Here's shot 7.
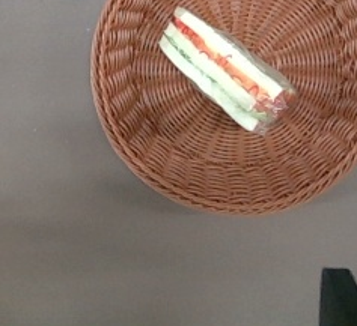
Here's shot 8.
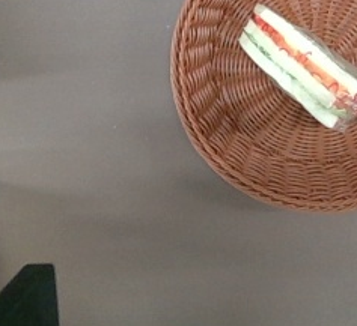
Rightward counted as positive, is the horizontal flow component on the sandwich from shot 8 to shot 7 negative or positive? Negative
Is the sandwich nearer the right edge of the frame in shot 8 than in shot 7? Yes
